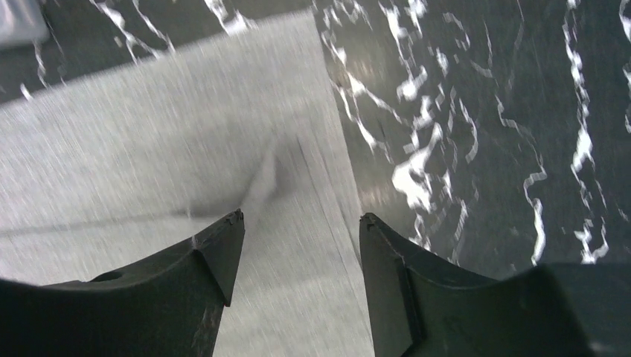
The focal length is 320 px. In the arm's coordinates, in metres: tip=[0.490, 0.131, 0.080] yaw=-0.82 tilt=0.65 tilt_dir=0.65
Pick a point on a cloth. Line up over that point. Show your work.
Cloth: at (187, 137)
Where the gripper would land: (295, 187)
Offset right in the image: about -0.065 m
Offset up in the image: about 0.033 m
Image right, in the arm's axes = (cos(yaw), sin(yaw)) = (cos(-0.82), sin(-0.82)) = (0.682, -0.731)
Image up, in the arm's axes = (-sin(yaw), cos(yaw)) = (0.731, 0.682)
Move = offset right * image right + offset up * image up = -0.065 * (0.682, -0.731) + 0.033 * (0.731, 0.682) = (-0.020, 0.070) m
New position = tip + move = (0.490, 0.131) + (-0.020, 0.070) = (0.470, 0.201) m
Length of the move = sqrt((-0.020)^2 + 0.070^2) = 0.073 m
Already lined up (within 0.02 m)? 0.073 >= 0.02, so no
